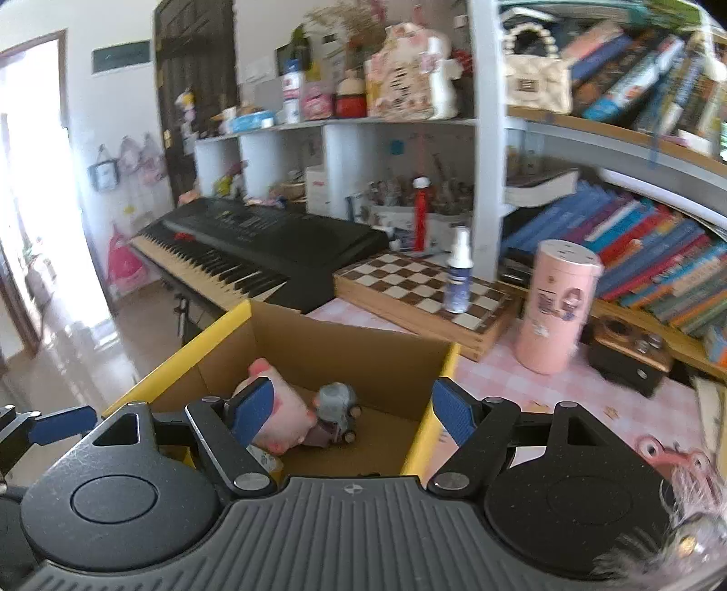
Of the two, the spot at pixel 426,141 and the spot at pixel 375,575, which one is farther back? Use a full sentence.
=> Measured from the camera, the farther of the spot at pixel 426,141 and the spot at pixel 375,575 is the spot at pixel 426,141.
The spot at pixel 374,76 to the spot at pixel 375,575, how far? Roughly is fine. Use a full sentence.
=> In the real scene, the spot at pixel 374,76 and the spot at pixel 375,575 are separated by 63 cm, point to point.
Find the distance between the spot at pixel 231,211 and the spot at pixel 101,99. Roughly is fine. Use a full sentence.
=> From the spot at pixel 231,211 to the spot at pixel 101,99 it is 178 cm.
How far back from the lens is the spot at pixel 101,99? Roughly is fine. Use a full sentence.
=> The camera sees the spot at pixel 101,99 at a depth of 149 cm.
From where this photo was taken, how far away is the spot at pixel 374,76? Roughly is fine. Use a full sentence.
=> The scene depth at the spot at pixel 374,76 is 50 cm.
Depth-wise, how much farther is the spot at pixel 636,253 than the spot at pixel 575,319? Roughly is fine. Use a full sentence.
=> The camera's distance to the spot at pixel 636,253 is greater than its distance to the spot at pixel 575,319 by 5 cm.
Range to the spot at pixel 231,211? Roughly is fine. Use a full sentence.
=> The distance between the lens and the spot at pixel 231,211 is 95 cm.
